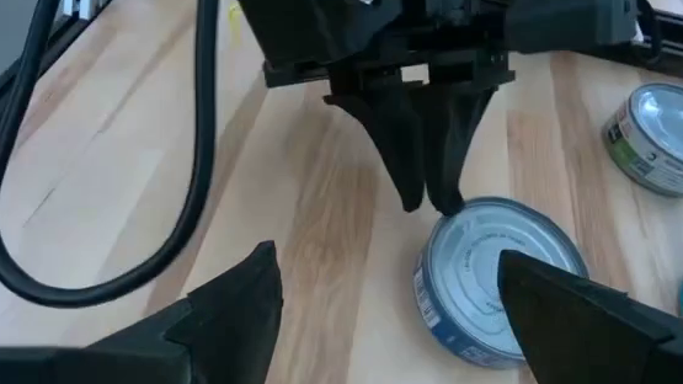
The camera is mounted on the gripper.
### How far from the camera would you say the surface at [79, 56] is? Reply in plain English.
The distance from the camera to the surface at [79, 56] is 28.6 cm.

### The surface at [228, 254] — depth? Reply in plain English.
The surface at [228, 254] is at a depth of 21.9 cm.

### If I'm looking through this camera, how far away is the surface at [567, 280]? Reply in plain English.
Measured from the camera, the surface at [567, 280] is 8.1 cm away.

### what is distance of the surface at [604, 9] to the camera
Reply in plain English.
Looking through the camera, the surface at [604, 9] is about 11.8 cm away.

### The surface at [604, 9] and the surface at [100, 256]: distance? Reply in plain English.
The distance of the surface at [604, 9] from the surface at [100, 256] is about 24.2 cm.

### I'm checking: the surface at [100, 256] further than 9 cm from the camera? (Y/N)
Y

